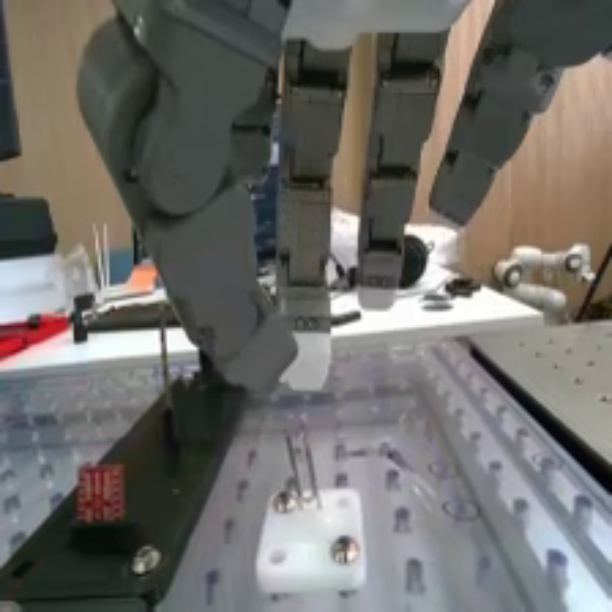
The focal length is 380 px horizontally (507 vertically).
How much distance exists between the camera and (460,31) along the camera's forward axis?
228.5 cm

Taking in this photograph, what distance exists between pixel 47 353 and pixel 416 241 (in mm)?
831

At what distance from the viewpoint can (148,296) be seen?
1165 millimetres

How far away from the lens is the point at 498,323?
2.071 feet

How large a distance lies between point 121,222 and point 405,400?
2.898m

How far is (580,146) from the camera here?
2.455 m

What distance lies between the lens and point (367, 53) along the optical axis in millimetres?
2479

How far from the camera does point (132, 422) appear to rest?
0.269 m

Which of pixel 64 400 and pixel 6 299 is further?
pixel 6 299

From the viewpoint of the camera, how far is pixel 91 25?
256.2 centimetres

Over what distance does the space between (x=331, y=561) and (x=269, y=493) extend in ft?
0.183

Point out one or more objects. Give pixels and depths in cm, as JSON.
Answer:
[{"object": "dark plate", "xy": [165, 471], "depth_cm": 19.3}, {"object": "small white block", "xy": [293, 553], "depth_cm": 13.8}]

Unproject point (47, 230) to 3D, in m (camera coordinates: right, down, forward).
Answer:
(-0.866, -0.184, 1.225)

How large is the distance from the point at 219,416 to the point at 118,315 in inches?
31.30

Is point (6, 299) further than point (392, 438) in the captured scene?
Yes

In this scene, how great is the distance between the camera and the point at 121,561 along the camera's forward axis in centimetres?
14.3

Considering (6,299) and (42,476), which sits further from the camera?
(6,299)

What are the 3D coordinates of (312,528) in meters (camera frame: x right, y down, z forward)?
(0.001, 0.067, 0.147)
